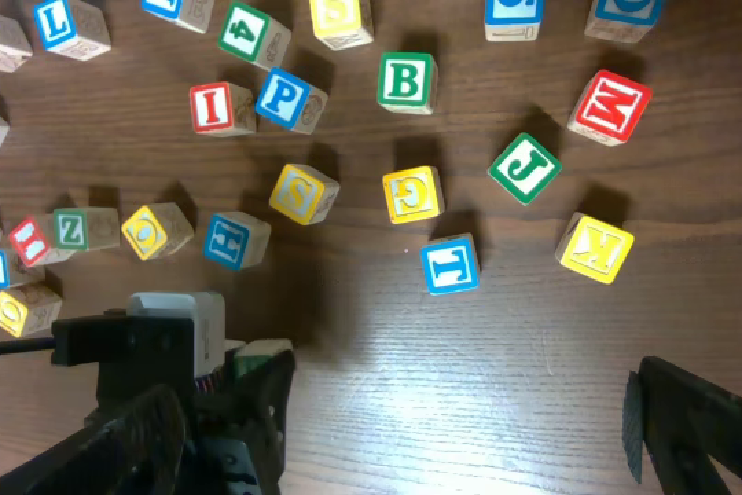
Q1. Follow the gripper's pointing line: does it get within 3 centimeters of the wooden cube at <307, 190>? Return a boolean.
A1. false

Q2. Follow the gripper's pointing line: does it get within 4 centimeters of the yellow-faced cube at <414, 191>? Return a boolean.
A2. true

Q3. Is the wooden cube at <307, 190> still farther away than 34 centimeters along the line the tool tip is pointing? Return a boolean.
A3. false

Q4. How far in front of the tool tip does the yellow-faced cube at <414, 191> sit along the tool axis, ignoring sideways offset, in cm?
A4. 18.2 centimeters

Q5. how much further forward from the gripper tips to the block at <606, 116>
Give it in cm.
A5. 17.1 centimeters

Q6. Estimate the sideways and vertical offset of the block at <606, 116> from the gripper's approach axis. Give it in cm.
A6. right by 11.2 centimeters and up by 3.6 centimeters

